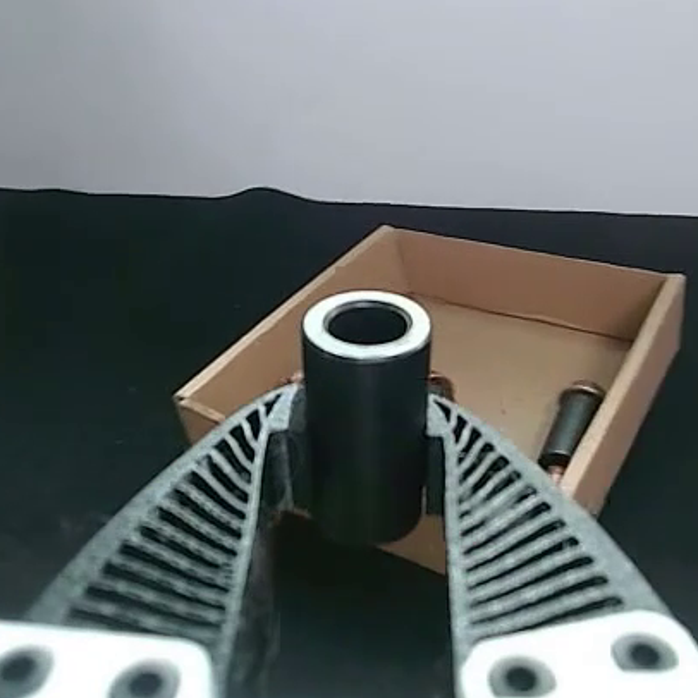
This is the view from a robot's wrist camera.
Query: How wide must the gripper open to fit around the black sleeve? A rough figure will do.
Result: 0.02 metres
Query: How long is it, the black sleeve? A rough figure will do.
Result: 0.04 metres
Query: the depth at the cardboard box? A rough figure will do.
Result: 0.30 metres
